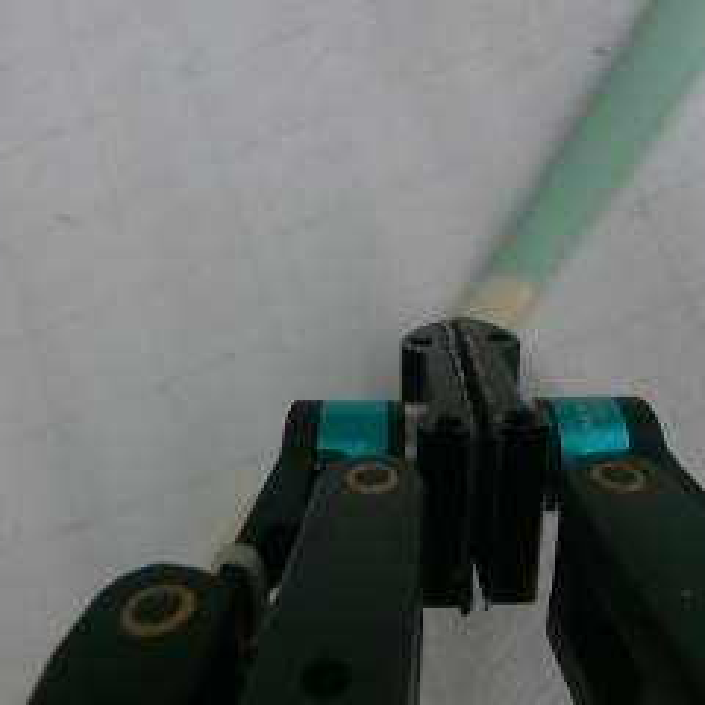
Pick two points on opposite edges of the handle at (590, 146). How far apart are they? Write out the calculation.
True size ≈ 1.3 cm
Opposite edges: (570, 132), (627, 173)
Apparent size = √((627 - 570)² + (173 - 132)²) = 70 px
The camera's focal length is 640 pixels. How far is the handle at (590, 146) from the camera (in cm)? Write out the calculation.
Distance = focal length × true size / apparent size = 640 × 1.3 / 70 = 11.9 cm
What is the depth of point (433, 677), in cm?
10.8
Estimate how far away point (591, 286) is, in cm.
11.5
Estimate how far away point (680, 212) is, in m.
0.115
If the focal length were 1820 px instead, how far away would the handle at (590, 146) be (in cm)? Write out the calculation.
Distance = focal length × true size / apparent size = 1820 × 1.3 / 70 = 33.8 cm
